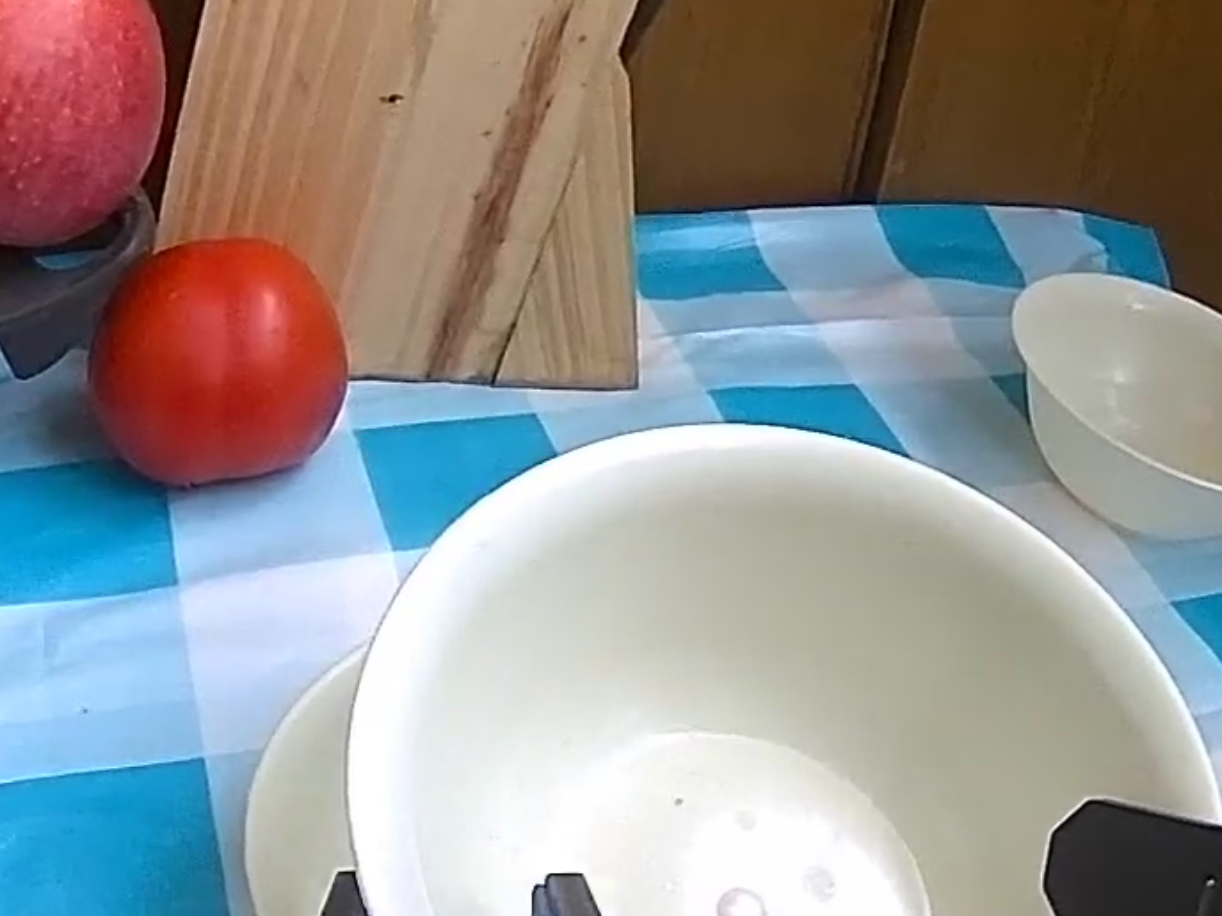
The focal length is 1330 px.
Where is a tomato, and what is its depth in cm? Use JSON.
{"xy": [217, 361], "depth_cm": 33.1}
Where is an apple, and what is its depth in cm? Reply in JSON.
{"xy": [4, 75], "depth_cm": 26.5}
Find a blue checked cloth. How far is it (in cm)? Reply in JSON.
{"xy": [48, 680], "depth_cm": 31.2}
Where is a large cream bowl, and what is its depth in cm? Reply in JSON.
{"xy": [758, 680], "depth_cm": 19.3}
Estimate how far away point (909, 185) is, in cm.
50.1
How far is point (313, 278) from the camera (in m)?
0.356
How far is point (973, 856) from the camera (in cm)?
18.3
